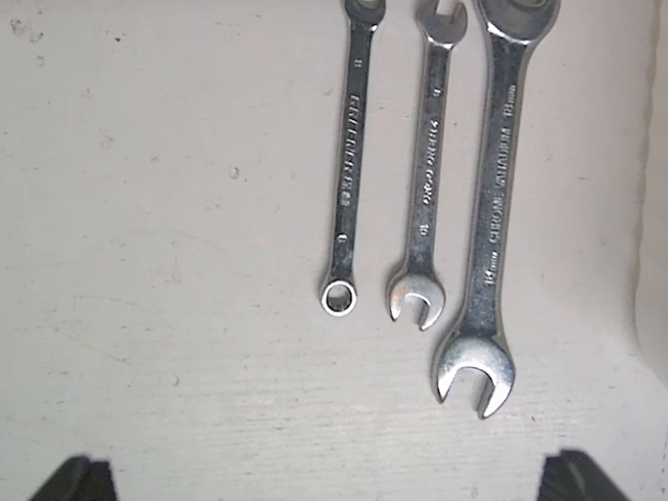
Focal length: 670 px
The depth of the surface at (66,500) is 90 millimeters.
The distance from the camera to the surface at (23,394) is 260 millimeters.
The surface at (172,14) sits 237 millimeters from the camera.
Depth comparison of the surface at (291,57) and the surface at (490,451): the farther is the surface at (490,451).
